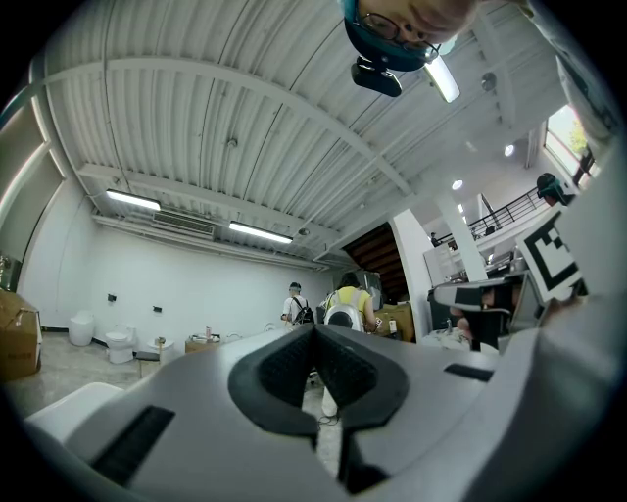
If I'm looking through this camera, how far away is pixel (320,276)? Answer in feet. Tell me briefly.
Close to 16.1 ft.
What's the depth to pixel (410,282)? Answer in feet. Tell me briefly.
It's about 6.7 ft away.
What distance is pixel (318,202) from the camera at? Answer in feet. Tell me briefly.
Depth: 8.3 ft.
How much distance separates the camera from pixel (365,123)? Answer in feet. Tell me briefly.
About 4.3 ft.
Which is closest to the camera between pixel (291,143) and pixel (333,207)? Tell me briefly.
Pixel (291,143) is closer.
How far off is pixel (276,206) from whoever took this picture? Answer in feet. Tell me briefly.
It's roughly 8.5 ft from the lens.
